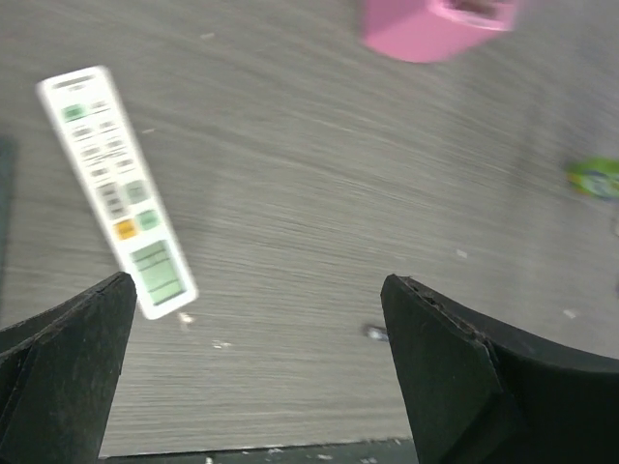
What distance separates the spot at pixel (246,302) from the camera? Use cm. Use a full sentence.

The camera sees the spot at pixel (246,302) at a depth of 30.5 centimeters.

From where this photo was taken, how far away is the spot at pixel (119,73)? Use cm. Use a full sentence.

The z-distance from the camera to the spot at pixel (119,73) is 23.9 centimeters.

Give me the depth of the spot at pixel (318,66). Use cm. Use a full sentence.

The spot at pixel (318,66) is at a depth of 30.9 centimeters.

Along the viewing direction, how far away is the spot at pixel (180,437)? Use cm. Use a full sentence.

Measured from the camera, the spot at pixel (180,437) is 29.3 centimeters away.

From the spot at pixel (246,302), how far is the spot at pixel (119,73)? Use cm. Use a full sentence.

The spot at pixel (119,73) lies at a distance from the spot at pixel (246,302) of about 17.3 centimeters.

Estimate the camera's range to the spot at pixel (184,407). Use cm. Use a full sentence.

In this image, the depth of the spot at pixel (184,407) is roughly 29.1 centimeters.

